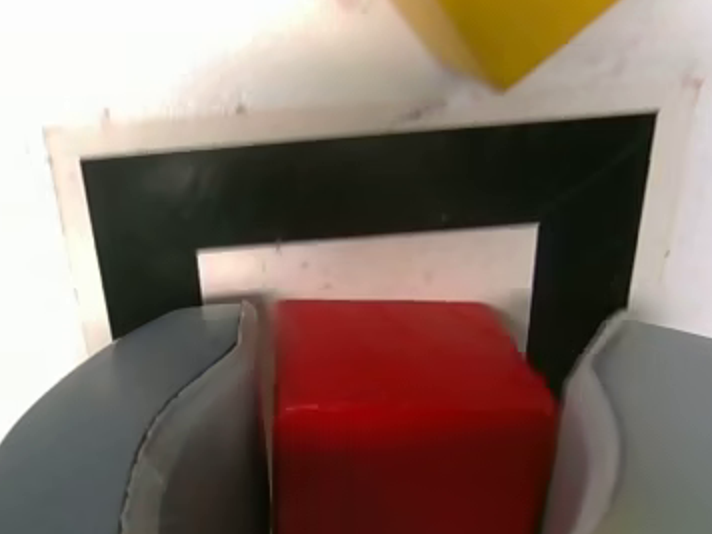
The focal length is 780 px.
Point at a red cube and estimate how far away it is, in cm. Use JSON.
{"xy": [411, 415], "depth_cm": 10.9}
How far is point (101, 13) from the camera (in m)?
0.123
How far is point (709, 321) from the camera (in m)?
0.147
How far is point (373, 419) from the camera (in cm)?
11.0
